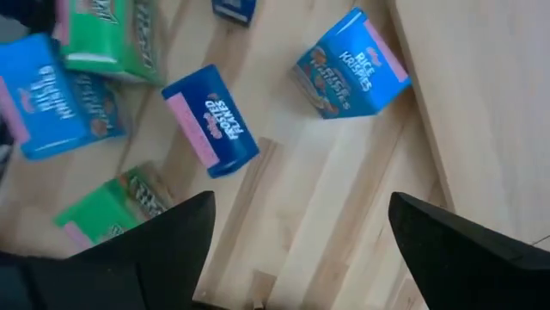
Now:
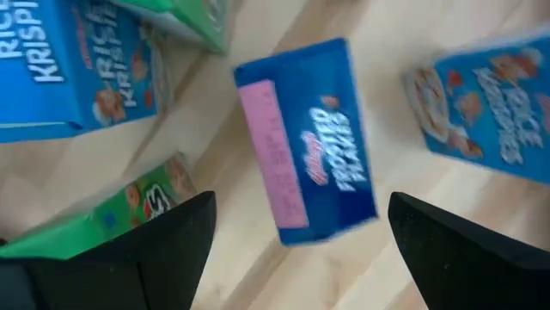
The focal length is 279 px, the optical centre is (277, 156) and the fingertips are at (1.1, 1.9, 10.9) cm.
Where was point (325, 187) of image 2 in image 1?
[221, 139]
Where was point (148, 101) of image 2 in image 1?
[118, 124]
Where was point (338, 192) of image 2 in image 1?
[229, 140]
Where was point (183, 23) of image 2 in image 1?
[131, 74]
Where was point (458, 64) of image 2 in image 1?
[305, 59]
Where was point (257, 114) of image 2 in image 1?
[178, 110]
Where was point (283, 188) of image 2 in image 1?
[201, 145]
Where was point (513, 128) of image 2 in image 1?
[338, 90]
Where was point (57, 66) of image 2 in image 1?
[71, 109]
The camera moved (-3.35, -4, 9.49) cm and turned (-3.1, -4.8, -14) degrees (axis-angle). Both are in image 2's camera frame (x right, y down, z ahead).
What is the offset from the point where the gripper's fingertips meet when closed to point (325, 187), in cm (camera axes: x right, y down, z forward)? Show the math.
In image 1: (221, 139)
Lens distortion: small
Corrected for the turn = (221, 139) rotated by (3.1, 4.8, 14) degrees = (252, 114)
Parallax in x = 252 - 325 = -73 px
Pixels from centre = 252 - 277 = -25 px
Depth = (focal length * move right - pixels from centre * move ahead) / parallax = (279 * (-3.35) - (-25) * 9.49) / (-73) = (-934.65 - (-237.25)) / (-73) = -697.4 / (-73) = 9.6 cm
Right of the camera = (x - centre x) * depth / focal length = (325 - 277) * 9.6 / 279 = 1.7 cm
Down from the camera = (y - centre y) * depth / focal length = (187 - 156) * 9.6 / 279 = 1.1 cm
Offset = (right, down, depth) - fingertips = (1.7, 1.1, 9.6) - (1.1, 1.9, 10.9) = (0.6, -0.8, -1.3) cm
Is that point where the fingertips would close? maybe
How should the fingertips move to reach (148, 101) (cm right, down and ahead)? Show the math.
In image 1: (118, 124)
Lens distortion: small
Corrected for the turn = (118, 124) rotated by (3.1, 4.8, 14) degrees = (160, 77)
Parallax in y = 77 - 101 = -24 px
Pixels from centre = 77 - 156 = -79 px
Depth = (focal length * move down - pixels from centre * move ahead) / parallax = (279 * (-4) - (-79) * 9.49) / (-24) = (-1116 - (-749.71)) / (-24) = -366.29 / (-24) = 15.3 cm
Right of the camera = (x - centre x) * depth / focal length = (148 - 277) * 15.3 / 279 = -7.1 cm
Down from the camera = (y - centre y) * depth / focal length = (101 - 156) * 15.3 / 279 = -3.0 cm
Offset = (right, down, depth) - fingertips = (-7.1, -3.0, 15.3) - (1.1, 1.9, 10.9) = (-8.2, -4.9, 4.4) cm
Is that point where the fingertips would close? no
